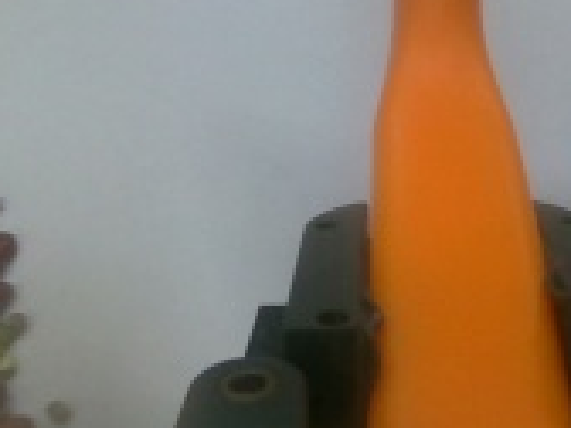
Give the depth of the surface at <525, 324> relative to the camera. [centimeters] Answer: Seen from the camera, the surface at <525, 324> lies at a depth of 7.7 centimeters.
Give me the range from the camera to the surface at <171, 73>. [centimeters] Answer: The surface at <171, 73> lies at roughly 23.8 centimeters from the camera.
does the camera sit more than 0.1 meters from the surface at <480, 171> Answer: no
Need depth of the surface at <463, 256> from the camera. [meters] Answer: Along the camera's viewing axis, the surface at <463, 256> is 0.080 meters out.
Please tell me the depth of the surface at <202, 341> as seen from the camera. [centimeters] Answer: Looking through the camera, the surface at <202, 341> is about 16.9 centimeters away.
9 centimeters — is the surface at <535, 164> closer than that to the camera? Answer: no
